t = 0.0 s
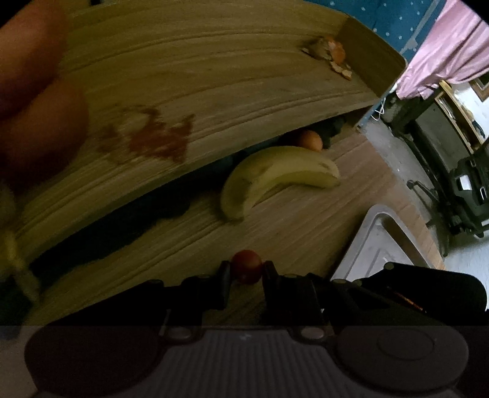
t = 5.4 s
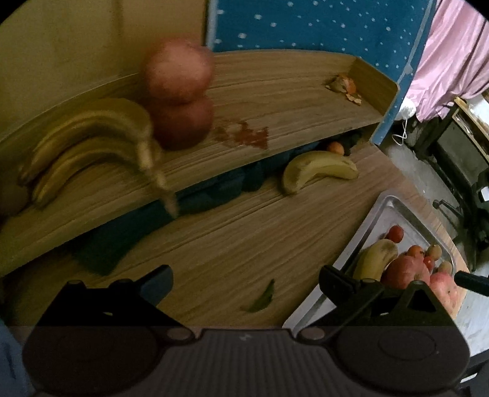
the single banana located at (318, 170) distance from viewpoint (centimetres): 31
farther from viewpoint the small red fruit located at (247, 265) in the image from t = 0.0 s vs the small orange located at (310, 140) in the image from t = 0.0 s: small orange
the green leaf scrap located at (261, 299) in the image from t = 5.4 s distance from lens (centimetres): 22
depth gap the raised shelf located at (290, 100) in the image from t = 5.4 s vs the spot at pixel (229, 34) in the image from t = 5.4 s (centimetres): 8
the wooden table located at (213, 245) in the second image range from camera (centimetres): 25
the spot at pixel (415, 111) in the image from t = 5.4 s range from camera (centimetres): 143
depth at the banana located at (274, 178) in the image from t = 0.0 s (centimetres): 19
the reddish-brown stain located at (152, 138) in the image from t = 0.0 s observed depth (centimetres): 13
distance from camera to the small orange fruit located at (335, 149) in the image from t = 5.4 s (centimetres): 33
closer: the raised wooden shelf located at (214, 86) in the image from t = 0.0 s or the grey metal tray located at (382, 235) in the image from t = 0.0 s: raised wooden shelf
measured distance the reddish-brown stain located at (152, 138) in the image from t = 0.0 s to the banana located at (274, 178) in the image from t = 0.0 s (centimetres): 11
